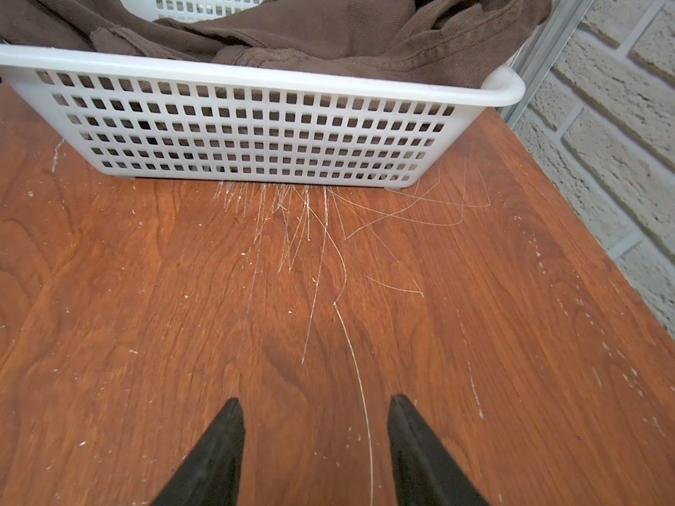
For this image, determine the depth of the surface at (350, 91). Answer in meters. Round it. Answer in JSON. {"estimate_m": 0.17}
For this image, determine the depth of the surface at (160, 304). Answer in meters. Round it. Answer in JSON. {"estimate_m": 0.18}
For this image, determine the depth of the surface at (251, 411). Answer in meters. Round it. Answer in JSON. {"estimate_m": 0.16}
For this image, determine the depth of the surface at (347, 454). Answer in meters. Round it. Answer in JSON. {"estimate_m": 0.15}
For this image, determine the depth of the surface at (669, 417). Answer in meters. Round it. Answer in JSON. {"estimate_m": 0.19}
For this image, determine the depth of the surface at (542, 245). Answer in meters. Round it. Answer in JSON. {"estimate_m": 0.27}
